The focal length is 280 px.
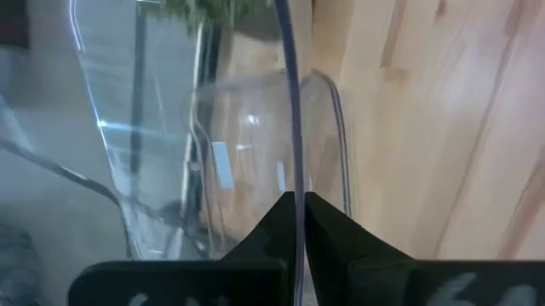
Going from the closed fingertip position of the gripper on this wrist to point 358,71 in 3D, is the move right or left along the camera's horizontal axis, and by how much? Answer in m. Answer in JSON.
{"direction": "right", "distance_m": 0.096}

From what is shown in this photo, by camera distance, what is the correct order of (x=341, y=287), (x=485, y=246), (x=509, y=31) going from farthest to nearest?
(x=485, y=246) > (x=509, y=31) > (x=341, y=287)

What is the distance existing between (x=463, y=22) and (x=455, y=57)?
0.117 ft

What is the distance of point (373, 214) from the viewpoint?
0.381 meters

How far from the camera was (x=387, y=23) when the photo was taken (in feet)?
1.056

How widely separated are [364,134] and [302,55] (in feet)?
0.438

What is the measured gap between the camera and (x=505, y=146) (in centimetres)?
30.5

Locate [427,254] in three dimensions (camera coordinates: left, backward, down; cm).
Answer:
(-20.4, -36.6, 13.3)

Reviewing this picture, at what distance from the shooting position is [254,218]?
1.478 ft

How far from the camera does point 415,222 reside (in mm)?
362

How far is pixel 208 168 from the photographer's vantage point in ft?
1.496

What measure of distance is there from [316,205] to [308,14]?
0.330m

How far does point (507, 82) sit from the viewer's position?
0.290 metres

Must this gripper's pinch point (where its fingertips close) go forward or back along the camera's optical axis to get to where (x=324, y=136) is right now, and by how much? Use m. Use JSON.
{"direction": "forward", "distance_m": 0.269}

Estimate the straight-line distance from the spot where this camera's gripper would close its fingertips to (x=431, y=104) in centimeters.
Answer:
28.7

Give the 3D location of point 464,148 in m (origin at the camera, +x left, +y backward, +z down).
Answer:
(-0.223, -0.321, -0.009)

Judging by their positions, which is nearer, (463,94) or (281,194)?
(463,94)

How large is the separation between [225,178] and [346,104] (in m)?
0.224

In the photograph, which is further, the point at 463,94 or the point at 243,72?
the point at 243,72

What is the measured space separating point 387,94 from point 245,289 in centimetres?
34.8

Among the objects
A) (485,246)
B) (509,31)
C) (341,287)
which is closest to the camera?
(341,287)

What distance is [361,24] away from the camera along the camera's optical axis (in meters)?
0.333

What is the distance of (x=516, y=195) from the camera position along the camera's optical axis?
0.312m

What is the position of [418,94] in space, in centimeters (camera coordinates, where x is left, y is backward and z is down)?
(-17.1, -32.5, -7.2)

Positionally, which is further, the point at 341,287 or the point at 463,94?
the point at 463,94

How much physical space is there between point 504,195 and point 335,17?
29.1cm

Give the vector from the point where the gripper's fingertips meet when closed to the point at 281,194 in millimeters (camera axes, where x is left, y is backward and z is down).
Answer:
(0, -312, 40)
